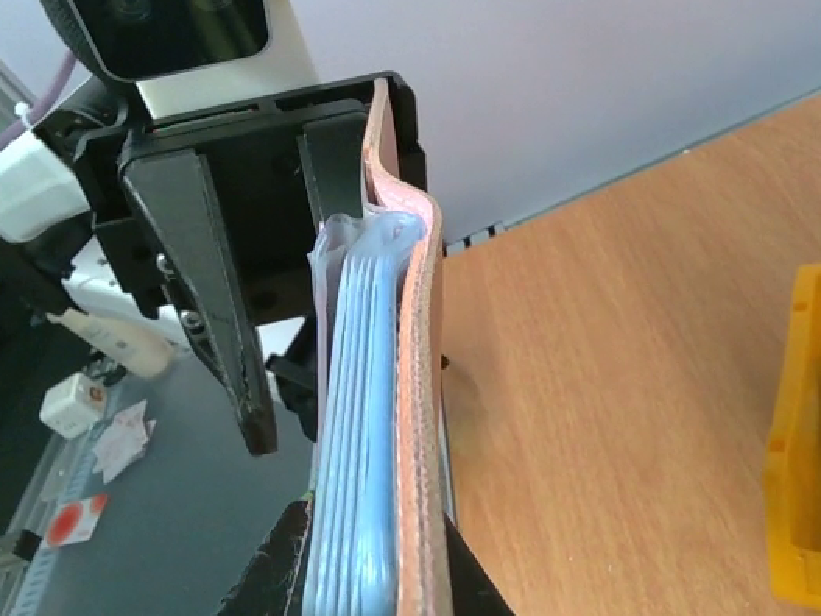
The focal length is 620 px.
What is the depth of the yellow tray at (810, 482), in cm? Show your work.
Actual span ~ 18.0 cm
Edge pixels: (812, 265), (812, 605)
Span in the image = 605 - 265 = 340 px
Distance = focal length * actual span / span in the image = 620 * 18.0 / 340 = 32.8 cm
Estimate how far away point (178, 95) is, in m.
0.173
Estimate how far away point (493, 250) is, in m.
0.635
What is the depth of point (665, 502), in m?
0.380
